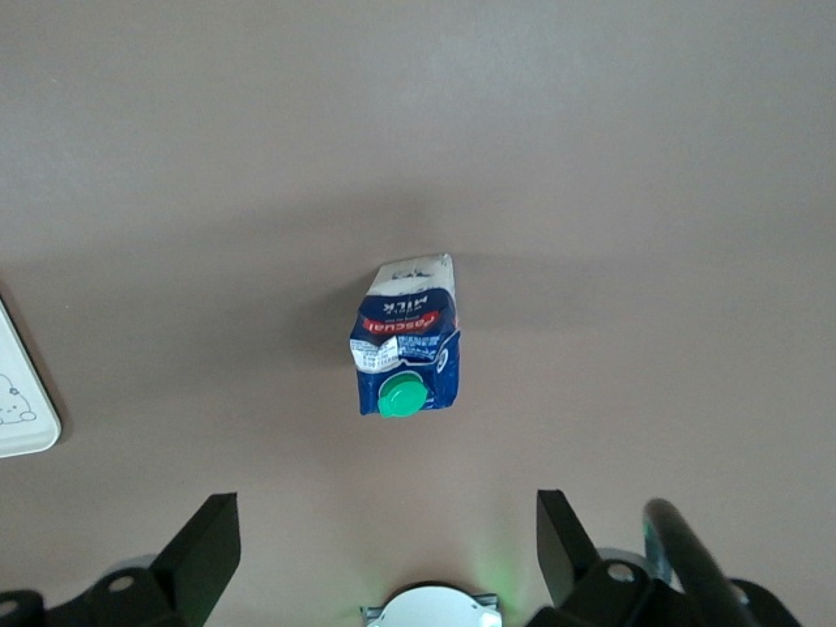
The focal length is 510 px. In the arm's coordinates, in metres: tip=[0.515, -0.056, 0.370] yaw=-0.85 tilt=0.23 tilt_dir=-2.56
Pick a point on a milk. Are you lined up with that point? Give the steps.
Milk: at (406, 341)
Spot straight below the gripper: (416, 260)
Gap right in the image ≈ -0.002 m
Gap up in the image ≈ -0.018 m
Image right, in the arm's axes = (cos(yaw), sin(yaw)) = (cos(-0.85), sin(-0.85)) = (0.660, -0.751)
Image up, in the arm's axes = (-sin(yaw), cos(yaw)) = (0.751, 0.660)
Move = gap right × image right + gap up × image up = -0.002 × (0.660, -0.751) + (-0.018) × (0.751, 0.660) = (-0.015, -0.010) m
Target = tip + move = (0.515, -0.056) + (-0.015, -0.010) = (0.500, -0.066) m
Distance to move = √((-0.015)² + (-0.010)²) = 0.018 m
Lined up (within 0.02 m)? 0.018 < 0.02, so yes
